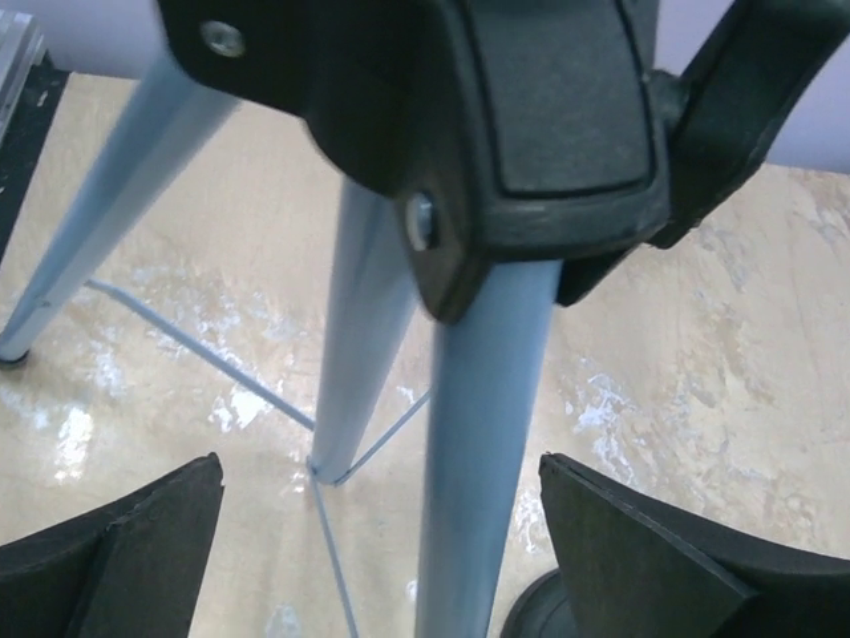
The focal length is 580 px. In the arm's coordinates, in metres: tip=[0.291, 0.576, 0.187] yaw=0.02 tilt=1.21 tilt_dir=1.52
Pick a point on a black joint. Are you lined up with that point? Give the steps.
Black joint: pixel (519, 120)
Where the gripper would land if it went straight down: (379, 468)
Offset right in the image ≈ -0.008 m (as if seen from straight overhead; perspective puts the point's pixel right of the landing spot)
Offset up in the image ≈ 0.000 m
Image right, in the arm's axes = (cos(yaw), sin(yaw)) = (cos(0.02), sin(0.02)) = (1.000, 0.020)
Image up, in the arm's axes = (-sin(yaw), cos(yaw)) = (-0.020, 1.000)
Move = offset right × image right + offset up × image up = -0.008 × (1.000, 0.020) + 0.000 × (-0.020, 1.000) = (-0.008, 0.000) m
Target = tip + move = (0.291, 0.576) + (-0.008, 0.000) = (0.283, 0.576) m
Length of the move = √((-0.008)² + 0.000²) = 0.008 m
Lined up (within 0.02 m)? 0.008 < 0.02, so yes
